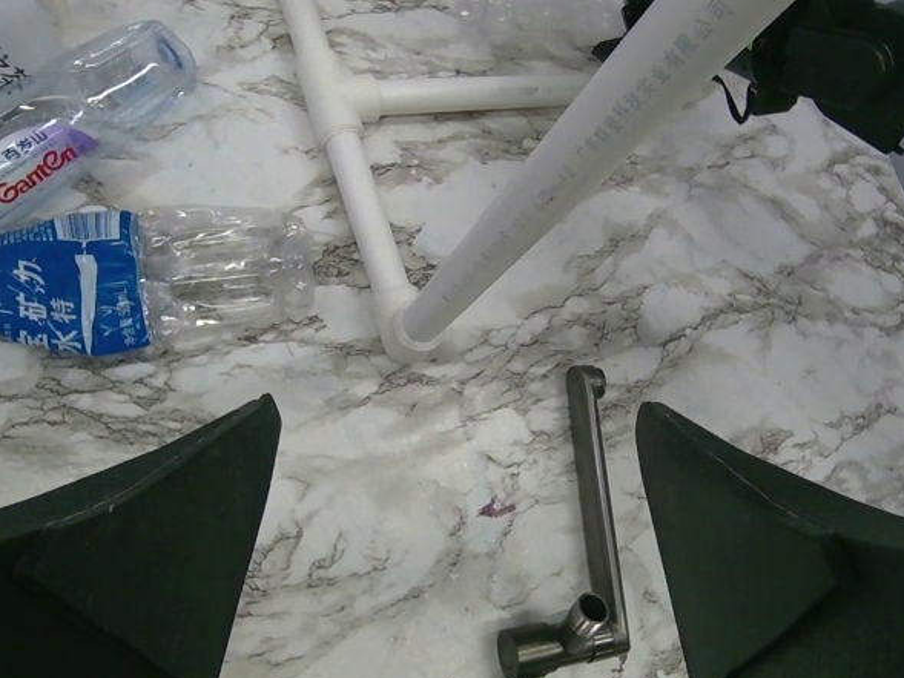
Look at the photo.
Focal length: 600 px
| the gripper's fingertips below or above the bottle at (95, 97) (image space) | below |
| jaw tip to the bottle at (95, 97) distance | 33.5 cm |
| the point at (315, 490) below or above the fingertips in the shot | below |
